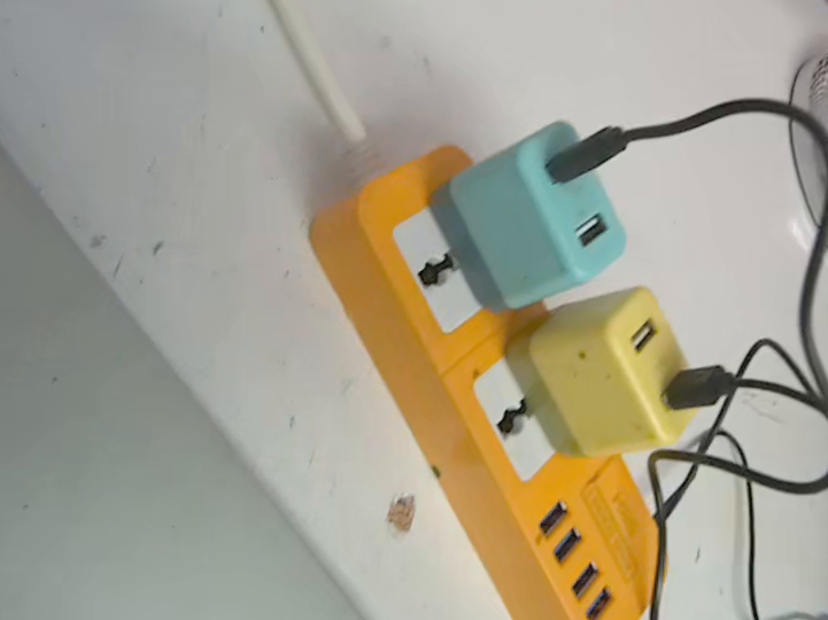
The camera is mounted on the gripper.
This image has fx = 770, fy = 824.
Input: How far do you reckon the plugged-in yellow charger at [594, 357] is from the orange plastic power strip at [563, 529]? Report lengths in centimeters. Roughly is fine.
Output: 6 cm
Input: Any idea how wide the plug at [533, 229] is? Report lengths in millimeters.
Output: 53 mm
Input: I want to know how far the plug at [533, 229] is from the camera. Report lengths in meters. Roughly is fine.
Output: 0.23 m
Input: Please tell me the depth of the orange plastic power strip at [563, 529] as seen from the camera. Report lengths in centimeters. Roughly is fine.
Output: 26 cm
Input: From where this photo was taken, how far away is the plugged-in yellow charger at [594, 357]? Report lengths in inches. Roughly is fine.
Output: 9 in
